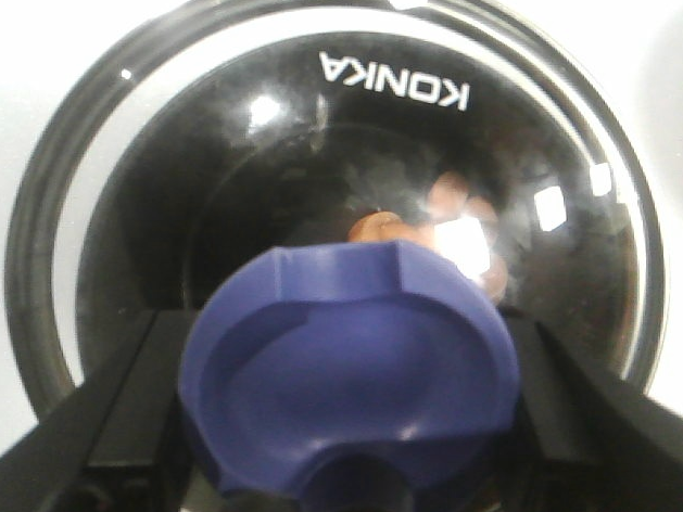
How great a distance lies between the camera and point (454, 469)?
0.275ft

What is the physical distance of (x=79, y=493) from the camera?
0.073 m

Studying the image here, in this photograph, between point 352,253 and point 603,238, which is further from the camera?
point 603,238

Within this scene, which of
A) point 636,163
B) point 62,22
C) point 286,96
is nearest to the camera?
point 636,163

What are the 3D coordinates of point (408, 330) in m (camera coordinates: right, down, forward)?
(0.010, 0.011, 0.081)

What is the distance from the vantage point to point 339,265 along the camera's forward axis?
78 mm

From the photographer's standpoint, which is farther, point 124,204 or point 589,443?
point 124,204

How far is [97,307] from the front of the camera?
158 mm

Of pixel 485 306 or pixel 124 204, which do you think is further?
pixel 124 204

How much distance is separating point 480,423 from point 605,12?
258mm

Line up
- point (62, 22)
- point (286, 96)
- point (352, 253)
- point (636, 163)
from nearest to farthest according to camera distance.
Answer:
point (352, 253)
point (636, 163)
point (286, 96)
point (62, 22)

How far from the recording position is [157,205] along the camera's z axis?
178mm

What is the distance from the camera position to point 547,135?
163 millimetres

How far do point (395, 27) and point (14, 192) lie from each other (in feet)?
0.677

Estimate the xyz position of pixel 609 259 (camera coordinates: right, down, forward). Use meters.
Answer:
(0.080, 0.001, 0.159)

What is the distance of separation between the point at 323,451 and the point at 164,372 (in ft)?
0.095

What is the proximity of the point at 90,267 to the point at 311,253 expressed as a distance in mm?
106

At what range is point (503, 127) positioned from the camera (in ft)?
0.564

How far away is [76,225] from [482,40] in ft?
0.430

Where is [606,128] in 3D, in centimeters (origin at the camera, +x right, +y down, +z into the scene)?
(7.6, -3.7, 15.3)

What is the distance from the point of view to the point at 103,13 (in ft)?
0.841

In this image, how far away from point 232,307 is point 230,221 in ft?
0.527

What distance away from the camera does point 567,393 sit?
0.294 ft
